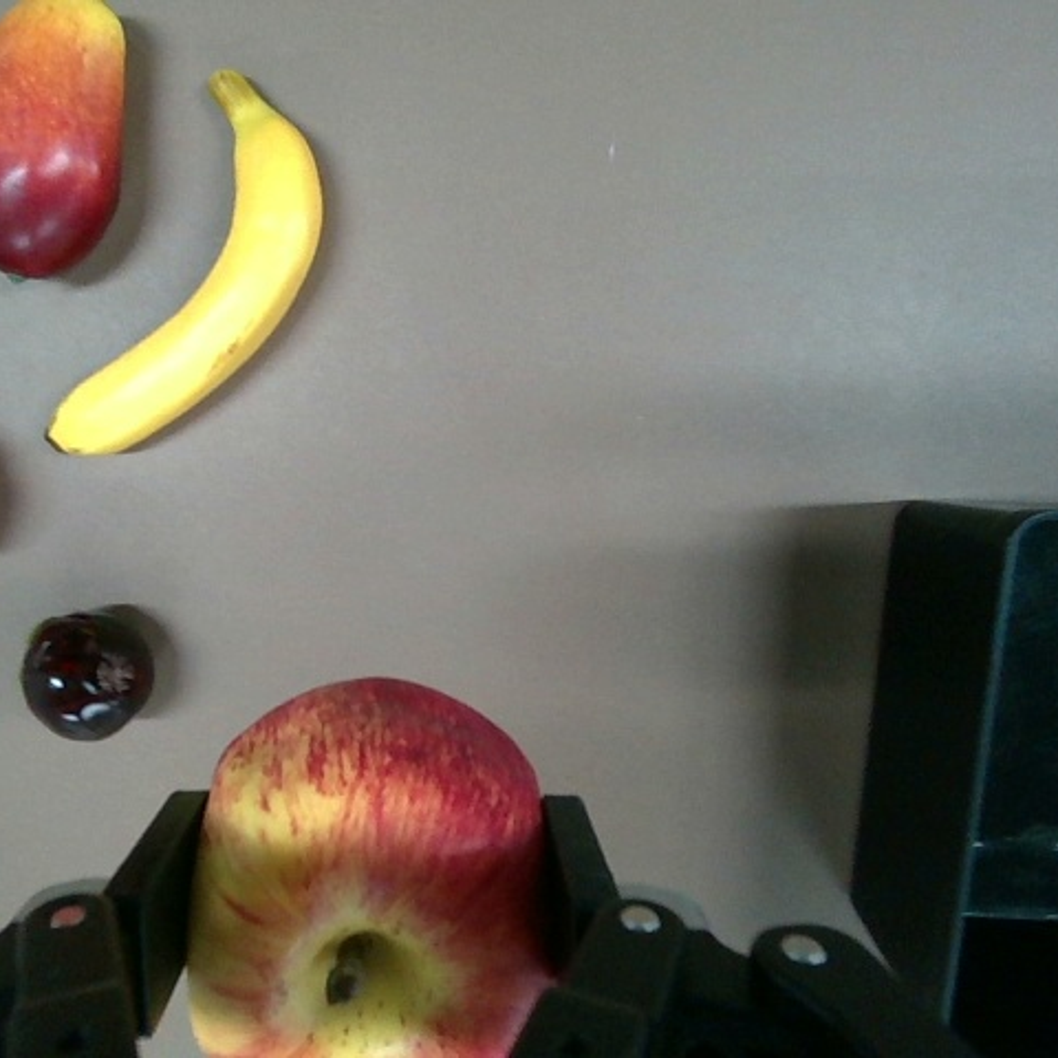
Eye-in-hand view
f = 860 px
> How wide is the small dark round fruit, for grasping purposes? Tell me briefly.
6.0cm, roughly.
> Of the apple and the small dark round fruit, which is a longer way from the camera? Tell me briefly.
The small dark round fruit lies farther out.
